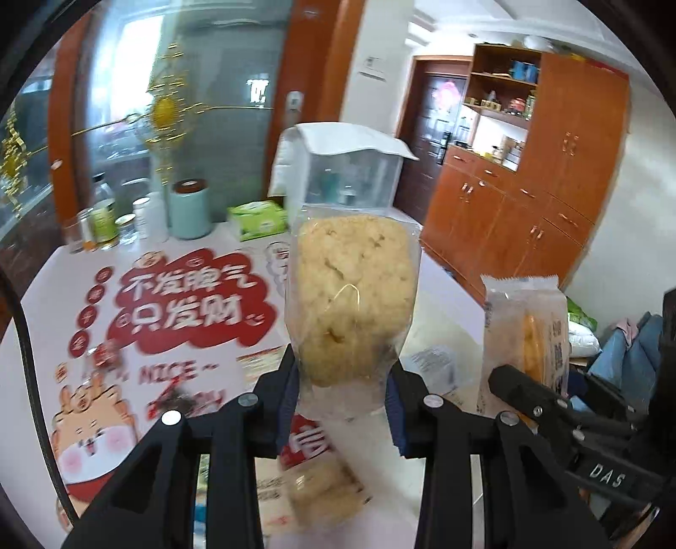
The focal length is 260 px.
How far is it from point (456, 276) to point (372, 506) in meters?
2.116

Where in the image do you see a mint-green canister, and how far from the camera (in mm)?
[190, 207], 533 mm

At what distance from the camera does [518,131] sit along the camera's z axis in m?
1.463

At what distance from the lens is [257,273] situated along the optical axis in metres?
0.526

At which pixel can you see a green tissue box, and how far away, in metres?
(258, 220), 0.607 metres

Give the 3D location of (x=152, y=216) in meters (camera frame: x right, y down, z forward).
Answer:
(-0.457, -0.175, 0.510)

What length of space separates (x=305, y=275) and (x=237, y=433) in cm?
6.4

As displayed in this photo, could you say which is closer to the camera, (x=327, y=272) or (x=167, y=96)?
(x=327, y=272)

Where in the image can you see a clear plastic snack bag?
(351, 304)

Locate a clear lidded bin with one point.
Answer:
(351, 169)

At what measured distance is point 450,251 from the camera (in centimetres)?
209.7

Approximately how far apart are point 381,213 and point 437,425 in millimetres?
633

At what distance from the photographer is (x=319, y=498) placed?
208mm

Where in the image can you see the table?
[448, 296]

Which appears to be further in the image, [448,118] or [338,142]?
[448,118]

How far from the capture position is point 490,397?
12.2cm

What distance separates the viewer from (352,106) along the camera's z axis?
0.611 metres

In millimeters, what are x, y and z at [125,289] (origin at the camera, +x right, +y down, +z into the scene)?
(-431, 6, 403)

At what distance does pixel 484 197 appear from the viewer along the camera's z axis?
5.512 feet

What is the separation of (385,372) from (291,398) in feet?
0.132

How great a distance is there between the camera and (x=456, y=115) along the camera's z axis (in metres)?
2.177

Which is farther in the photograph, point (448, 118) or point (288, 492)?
point (448, 118)
